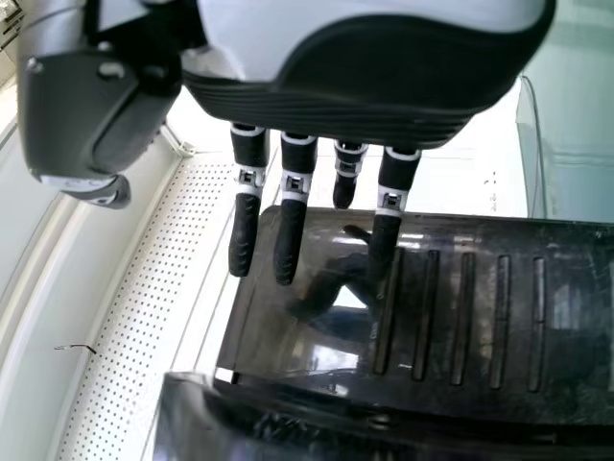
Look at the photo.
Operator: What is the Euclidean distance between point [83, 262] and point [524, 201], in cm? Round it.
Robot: A string stretched from point [83, 262] to point [524, 201] would measure 100 cm.
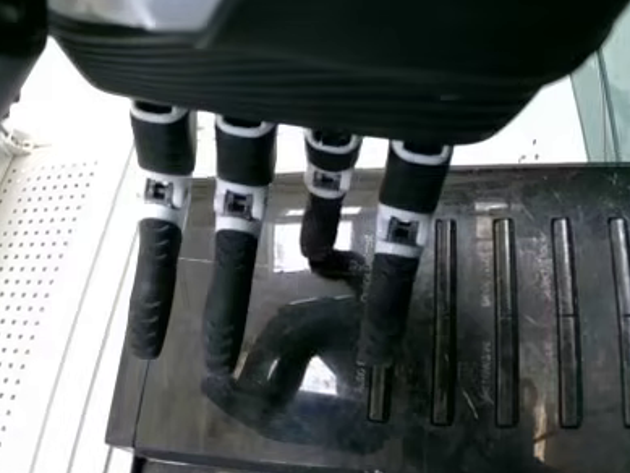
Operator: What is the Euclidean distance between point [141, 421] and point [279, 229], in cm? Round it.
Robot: A string stretched from point [141, 421] to point [279, 229] would measure 8 cm.
